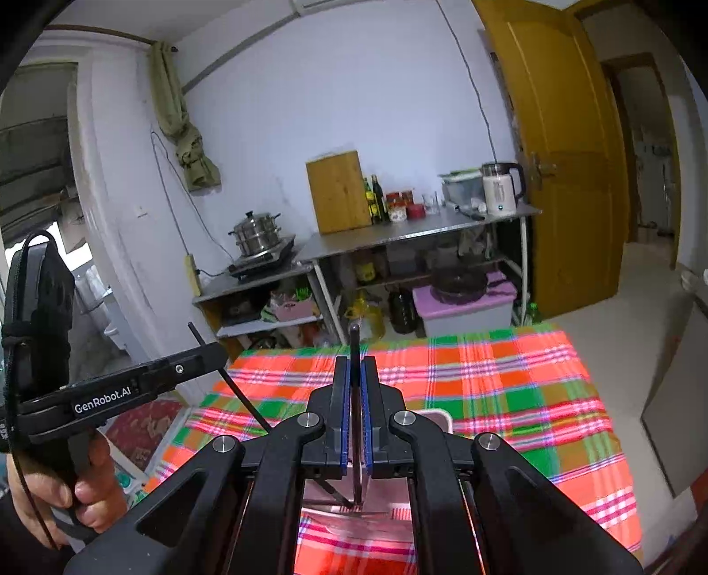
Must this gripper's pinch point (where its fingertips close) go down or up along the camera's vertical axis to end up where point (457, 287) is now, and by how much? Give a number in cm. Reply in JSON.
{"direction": "up", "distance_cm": 8.3}

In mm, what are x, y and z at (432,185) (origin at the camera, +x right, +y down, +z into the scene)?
(469, -647, 1439)

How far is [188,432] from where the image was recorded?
0.427 meters

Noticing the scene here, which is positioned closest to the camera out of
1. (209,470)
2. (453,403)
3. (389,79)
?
(209,470)

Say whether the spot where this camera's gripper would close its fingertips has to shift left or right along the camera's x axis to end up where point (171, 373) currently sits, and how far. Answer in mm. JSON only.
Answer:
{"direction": "left", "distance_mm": 103}

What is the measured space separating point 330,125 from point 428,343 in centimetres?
138.3

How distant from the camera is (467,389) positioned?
1.249 feet

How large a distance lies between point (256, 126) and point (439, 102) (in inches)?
43.03

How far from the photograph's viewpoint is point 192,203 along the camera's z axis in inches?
53.90

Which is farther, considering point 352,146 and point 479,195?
point 352,146

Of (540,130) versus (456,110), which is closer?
(540,130)

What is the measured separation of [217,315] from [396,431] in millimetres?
1637

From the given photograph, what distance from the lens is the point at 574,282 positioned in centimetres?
124.0

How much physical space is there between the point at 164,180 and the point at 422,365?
155.6 centimetres

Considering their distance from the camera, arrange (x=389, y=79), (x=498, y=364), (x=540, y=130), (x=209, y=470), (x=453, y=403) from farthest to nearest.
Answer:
(x=389, y=79) → (x=540, y=130) → (x=498, y=364) → (x=453, y=403) → (x=209, y=470)

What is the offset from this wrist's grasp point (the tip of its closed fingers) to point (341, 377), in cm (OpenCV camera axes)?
(-0.5, -0.6, -2.8)

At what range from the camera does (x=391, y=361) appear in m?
0.502

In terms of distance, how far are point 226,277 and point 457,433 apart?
1485mm

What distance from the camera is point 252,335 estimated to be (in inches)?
64.22

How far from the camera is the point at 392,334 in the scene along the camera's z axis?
1.782 m

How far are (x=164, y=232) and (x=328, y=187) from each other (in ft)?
3.136

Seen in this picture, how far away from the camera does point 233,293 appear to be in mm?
1520

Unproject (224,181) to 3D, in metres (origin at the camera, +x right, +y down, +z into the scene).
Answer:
(-0.828, -0.746, 1.508)

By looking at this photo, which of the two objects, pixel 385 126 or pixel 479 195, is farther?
pixel 385 126

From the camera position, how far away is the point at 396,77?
1.164m

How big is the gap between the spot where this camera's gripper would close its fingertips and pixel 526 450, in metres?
0.290

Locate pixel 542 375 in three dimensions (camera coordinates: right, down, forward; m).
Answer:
(0.300, 0.124, 0.340)
